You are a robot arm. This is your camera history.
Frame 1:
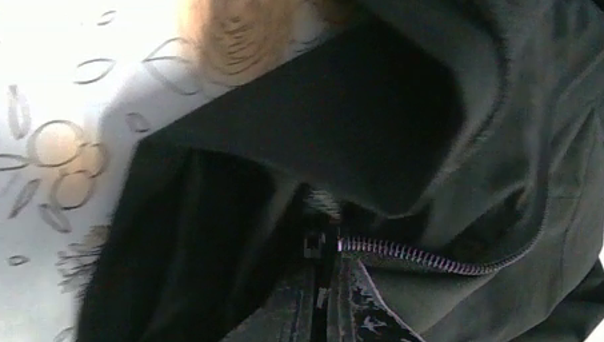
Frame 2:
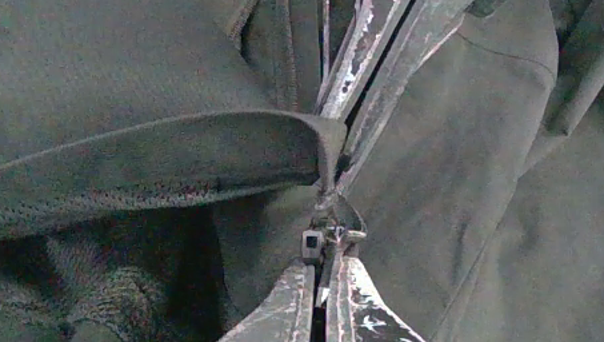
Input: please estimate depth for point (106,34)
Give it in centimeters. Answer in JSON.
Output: {"estimate_cm": 22.6}
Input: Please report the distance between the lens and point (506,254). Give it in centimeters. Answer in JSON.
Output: {"estimate_cm": 31.4}
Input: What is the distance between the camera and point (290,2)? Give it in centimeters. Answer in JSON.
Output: {"estimate_cm": 33.3}
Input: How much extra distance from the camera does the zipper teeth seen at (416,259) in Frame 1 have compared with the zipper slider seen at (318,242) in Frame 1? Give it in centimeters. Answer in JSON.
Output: {"estimate_cm": 4.1}
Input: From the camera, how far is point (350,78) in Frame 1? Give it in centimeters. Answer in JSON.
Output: {"estimate_cm": 14.4}
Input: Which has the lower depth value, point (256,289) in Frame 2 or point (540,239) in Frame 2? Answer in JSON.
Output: {"estimate": "point (256,289) in Frame 2"}
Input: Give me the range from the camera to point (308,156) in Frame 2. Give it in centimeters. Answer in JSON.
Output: {"estimate_cm": 16.4}
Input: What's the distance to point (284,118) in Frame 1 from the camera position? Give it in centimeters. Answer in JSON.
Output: {"estimate_cm": 13.2}
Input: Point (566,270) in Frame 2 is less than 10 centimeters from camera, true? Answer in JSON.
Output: {"estimate": false}
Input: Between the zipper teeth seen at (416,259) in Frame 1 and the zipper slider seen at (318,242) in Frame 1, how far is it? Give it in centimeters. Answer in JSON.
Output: {"estimate_cm": 5.4}
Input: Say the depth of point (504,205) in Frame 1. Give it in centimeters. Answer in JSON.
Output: {"estimate_cm": 22.0}
